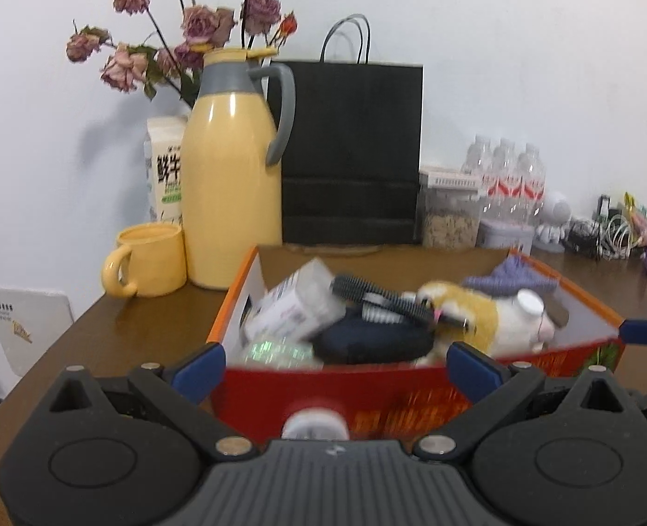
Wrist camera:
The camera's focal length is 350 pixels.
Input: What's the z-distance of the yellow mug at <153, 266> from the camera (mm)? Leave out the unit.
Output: 402
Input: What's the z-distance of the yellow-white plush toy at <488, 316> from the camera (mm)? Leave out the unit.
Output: 258
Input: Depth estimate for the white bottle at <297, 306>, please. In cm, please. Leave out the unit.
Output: 26.2
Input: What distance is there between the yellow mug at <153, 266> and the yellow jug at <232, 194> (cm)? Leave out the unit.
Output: 13.6
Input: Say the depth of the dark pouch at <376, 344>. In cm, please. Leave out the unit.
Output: 23.5
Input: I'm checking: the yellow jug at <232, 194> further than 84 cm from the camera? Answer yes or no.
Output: No.
